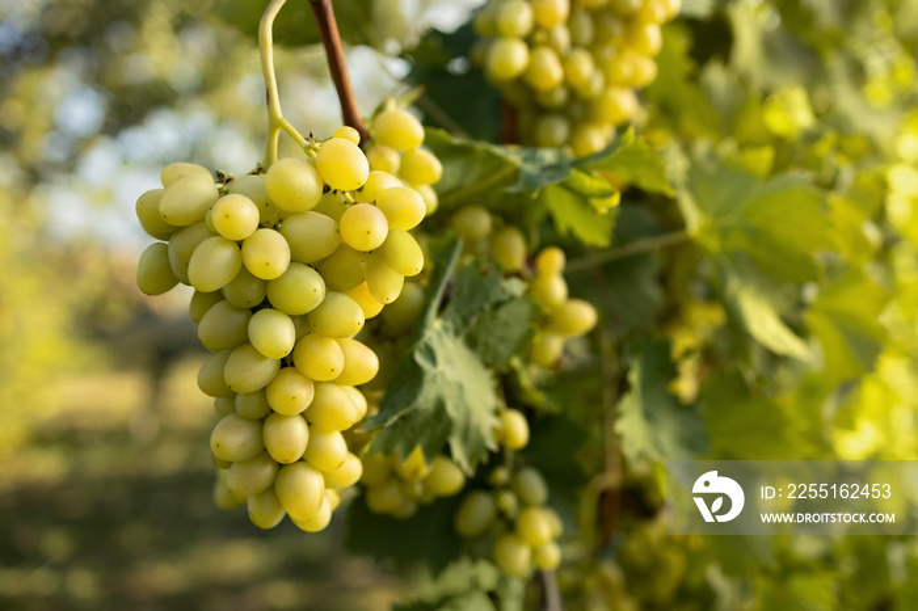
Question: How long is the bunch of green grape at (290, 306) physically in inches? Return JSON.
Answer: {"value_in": 6.4}

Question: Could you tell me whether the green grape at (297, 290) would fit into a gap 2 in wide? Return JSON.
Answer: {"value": true}

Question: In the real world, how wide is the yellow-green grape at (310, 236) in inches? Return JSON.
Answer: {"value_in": 0.8}

